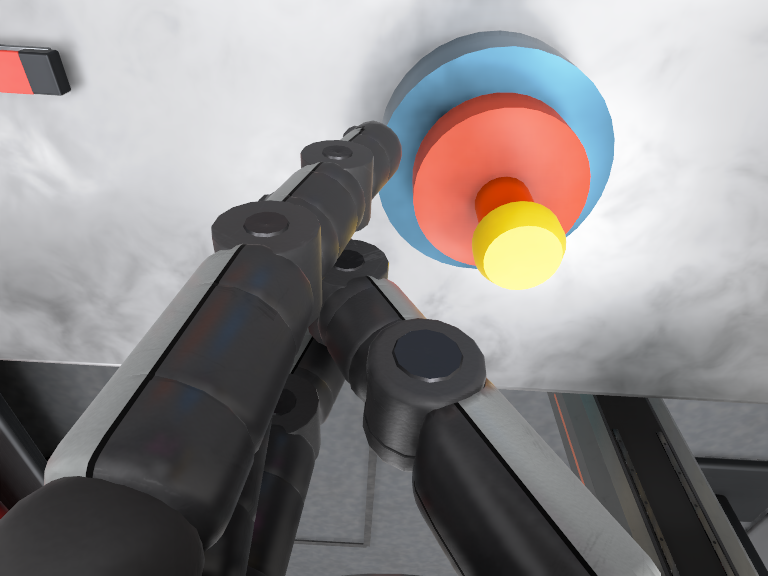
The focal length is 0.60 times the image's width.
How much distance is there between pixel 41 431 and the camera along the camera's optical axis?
1.990 m

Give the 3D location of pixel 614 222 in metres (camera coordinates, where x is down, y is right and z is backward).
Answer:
(-0.056, 0.196, -0.402)

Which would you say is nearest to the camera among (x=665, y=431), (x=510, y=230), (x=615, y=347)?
(x=510, y=230)

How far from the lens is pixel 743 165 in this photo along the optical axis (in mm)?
368

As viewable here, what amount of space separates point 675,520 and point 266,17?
92.5 cm

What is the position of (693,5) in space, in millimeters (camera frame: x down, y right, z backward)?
(-182, 199, -304)

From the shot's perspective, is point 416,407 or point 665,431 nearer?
point 416,407

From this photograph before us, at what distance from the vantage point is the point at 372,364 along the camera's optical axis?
0.274 feet

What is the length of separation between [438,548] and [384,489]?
657mm

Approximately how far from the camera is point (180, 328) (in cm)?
5.7

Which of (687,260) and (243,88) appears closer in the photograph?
(243,88)

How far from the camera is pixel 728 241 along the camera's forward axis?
41.0 centimetres

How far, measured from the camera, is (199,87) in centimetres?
34.4

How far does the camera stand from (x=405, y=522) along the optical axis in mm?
2383

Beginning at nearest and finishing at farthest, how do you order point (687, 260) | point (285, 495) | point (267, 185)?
point (285, 495) < point (267, 185) < point (687, 260)

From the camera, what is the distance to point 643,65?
326 millimetres

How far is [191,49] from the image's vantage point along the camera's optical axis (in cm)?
32.8

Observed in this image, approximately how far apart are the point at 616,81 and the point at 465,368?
0.332 meters

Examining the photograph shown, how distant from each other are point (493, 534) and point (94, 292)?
503mm

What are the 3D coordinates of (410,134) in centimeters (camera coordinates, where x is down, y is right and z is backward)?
(-10.0, 1.7, -30.8)

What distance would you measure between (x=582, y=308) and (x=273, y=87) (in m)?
0.341

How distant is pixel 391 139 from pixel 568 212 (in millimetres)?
214

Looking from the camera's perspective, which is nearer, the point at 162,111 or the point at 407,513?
the point at 162,111
